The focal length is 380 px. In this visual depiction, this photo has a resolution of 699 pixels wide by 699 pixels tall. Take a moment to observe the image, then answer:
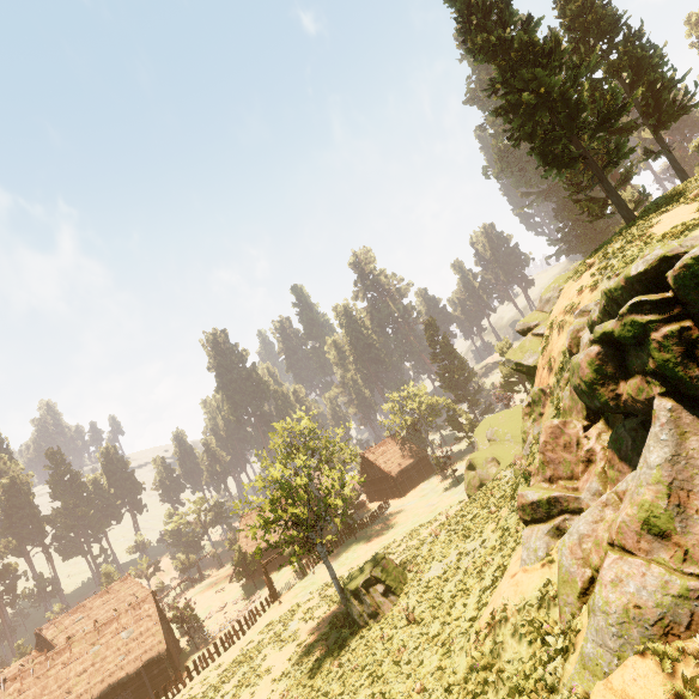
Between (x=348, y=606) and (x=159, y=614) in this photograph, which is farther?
(x=159, y=614)

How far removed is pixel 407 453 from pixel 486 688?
50.5 m

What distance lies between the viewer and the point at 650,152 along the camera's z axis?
84.1 feet

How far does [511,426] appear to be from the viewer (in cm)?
3012

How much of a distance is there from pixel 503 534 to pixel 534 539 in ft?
18.3

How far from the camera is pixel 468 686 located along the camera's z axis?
33.8ft

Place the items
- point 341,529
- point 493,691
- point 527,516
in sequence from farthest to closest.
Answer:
point 341,529 > point 527,516 > point 493,691

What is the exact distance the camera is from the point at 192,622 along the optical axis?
1781 inches

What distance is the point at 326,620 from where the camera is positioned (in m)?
25.5

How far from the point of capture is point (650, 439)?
23.6 feet

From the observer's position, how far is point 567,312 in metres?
16.3

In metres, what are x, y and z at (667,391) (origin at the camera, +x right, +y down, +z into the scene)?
(6.09, 0.84, 7.30)

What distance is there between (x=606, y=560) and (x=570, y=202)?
70491 mm

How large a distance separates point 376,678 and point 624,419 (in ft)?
43.7

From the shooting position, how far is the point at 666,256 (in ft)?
23.5

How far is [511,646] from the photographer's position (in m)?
9.82

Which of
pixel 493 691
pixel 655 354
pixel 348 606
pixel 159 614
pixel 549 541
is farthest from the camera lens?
pixel 159 614

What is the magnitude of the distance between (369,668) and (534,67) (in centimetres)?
2902

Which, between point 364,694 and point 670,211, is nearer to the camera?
point 364,694

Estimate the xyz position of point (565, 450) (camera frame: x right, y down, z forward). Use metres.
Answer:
(6.96, 3.29, 12.21)

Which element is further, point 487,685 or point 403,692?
point 403,692

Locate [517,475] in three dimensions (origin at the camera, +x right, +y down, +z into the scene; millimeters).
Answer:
(8942, 6771, 20109)

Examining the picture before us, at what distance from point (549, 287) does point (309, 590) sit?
1260 inches
